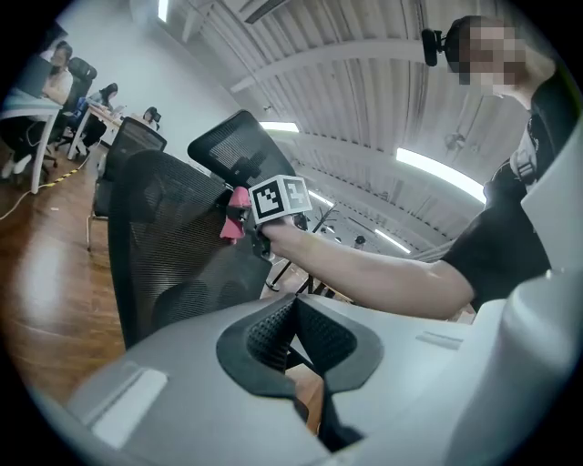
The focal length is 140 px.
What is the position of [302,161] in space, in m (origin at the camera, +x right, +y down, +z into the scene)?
(0.328, -2.291, 4.277)

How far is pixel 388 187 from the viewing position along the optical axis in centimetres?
250.8

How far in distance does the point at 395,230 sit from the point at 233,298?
4607 mm

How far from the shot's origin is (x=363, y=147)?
2.093 metres

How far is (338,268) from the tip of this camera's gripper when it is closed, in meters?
0.097

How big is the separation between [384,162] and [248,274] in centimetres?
257.4

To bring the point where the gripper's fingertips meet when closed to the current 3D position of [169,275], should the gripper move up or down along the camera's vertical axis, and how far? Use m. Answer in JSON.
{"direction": "down", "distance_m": 0.039}

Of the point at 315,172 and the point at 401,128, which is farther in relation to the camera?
the point at 315,172

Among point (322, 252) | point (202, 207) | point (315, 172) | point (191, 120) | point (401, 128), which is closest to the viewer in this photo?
point (322, 252)

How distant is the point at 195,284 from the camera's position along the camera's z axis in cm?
26.8

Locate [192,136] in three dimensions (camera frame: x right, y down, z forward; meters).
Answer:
(-2.120, -1.978, 2.184)

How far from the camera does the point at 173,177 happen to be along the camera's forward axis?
0.655 feet

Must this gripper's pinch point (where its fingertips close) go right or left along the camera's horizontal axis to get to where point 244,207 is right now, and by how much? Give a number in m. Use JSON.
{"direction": "left", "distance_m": 0.111}

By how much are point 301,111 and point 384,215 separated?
299.2 centimetres

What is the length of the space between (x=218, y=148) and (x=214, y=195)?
0.342 ft

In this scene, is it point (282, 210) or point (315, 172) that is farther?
point (315, 172)

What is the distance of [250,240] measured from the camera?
40.6 centimetres

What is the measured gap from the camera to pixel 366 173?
8.790 feet

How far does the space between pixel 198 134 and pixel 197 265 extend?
3.435 m

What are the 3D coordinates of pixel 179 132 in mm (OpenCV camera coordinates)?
(-2287, -1986, 1946)

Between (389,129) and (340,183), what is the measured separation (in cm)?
227.5

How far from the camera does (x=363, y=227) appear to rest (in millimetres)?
4216

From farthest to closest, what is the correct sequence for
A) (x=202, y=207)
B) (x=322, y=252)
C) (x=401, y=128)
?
(x=401, y=128)
(x=202, y=207)
(x=322, y=252)

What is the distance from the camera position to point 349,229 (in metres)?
4.380

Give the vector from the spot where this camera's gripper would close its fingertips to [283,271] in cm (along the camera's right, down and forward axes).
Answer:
(-15.4, 60.1, 199.5)

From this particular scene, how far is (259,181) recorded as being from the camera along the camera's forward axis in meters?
0.386

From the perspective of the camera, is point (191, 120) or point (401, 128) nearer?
point (401, 128)
